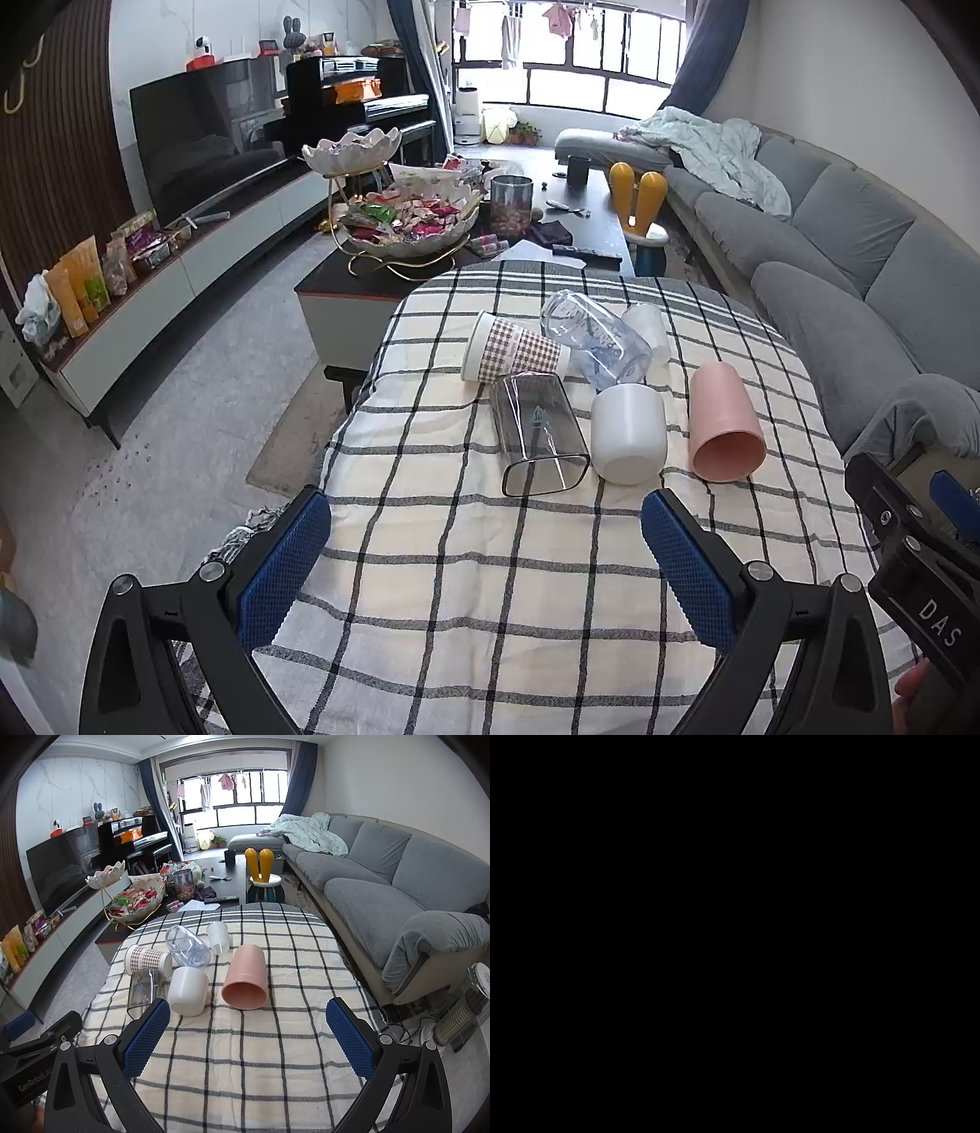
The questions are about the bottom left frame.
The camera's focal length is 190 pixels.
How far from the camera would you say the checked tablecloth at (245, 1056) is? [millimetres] 247
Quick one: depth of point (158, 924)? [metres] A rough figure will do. 0.54
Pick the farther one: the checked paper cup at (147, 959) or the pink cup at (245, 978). checked paper cup
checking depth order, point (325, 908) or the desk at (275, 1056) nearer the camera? desk at (275, 1056)
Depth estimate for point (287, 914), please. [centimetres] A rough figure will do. 54
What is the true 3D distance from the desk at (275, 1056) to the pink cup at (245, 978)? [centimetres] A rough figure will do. 13
